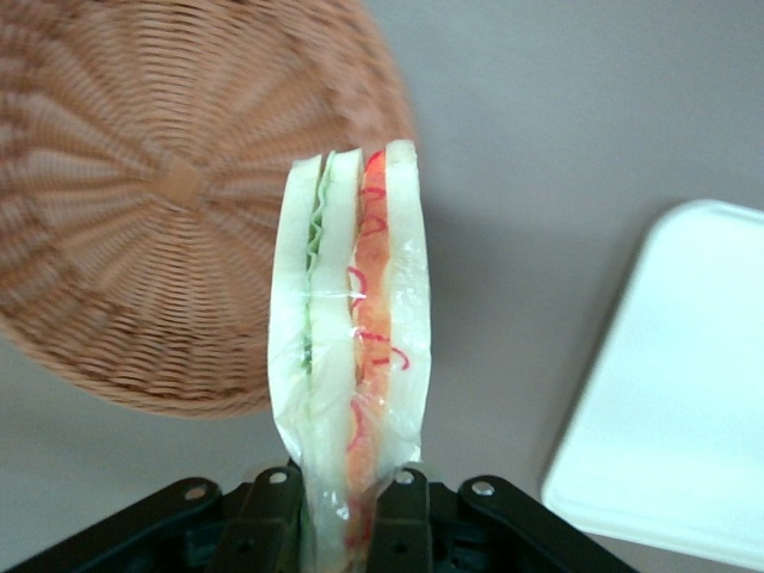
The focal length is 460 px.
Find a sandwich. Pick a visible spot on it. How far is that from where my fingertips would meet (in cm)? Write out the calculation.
Where the fingertips would meet: pixel (350, 441), depth: about 16.3 cm
Sandwich: pixel (349, 358), depth: about 12.4 cm
Forward = object depth - fingertip depth = 12.4 - 16.3 = -3.9 cm
Right of the fingertips: about 0.3 cm
Down from the fingertips: about -3.5 cm
Total distance = sqrt(forward^2 + right^2 + down^2) = sqrt((-3.9)^2 + 0.3^2 + (-3.5)^2) = 5.2 cm
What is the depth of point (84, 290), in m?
0.321
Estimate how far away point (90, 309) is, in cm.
31.9
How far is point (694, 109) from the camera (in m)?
0.277
